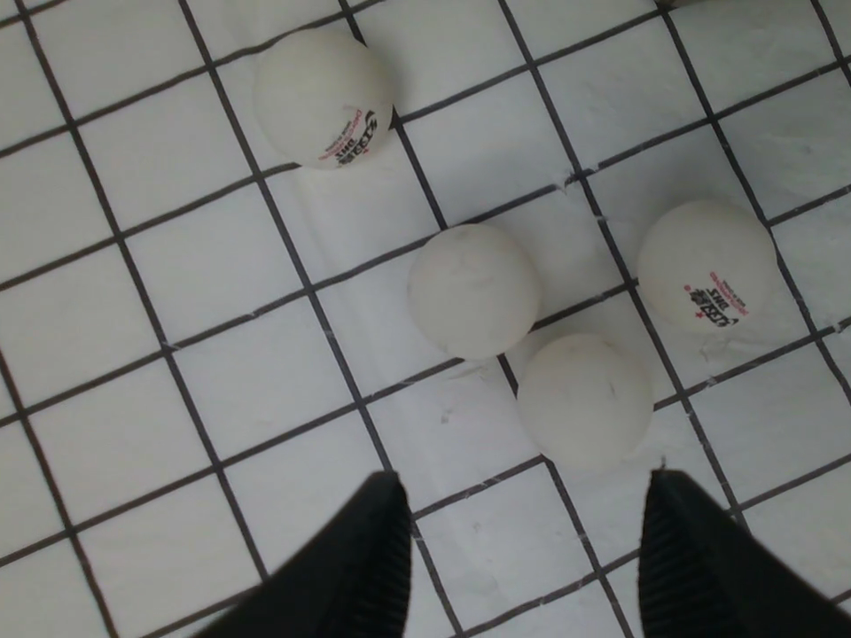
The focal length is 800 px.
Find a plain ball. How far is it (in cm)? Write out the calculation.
Pixel: (584, 400)
Edge pixels: (539, 350), (631, 454)
Apparent size = √((631 − 539)² + (454 − 350)²) = 139 px
True size ≈ 3.9 cm
Distance = focal length × true size ÷ apparent size = 800 × 3.9 ÷ 139 = 22.4 cm
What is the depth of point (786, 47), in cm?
26.9
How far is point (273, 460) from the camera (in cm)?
24.9
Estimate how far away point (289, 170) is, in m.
0.257
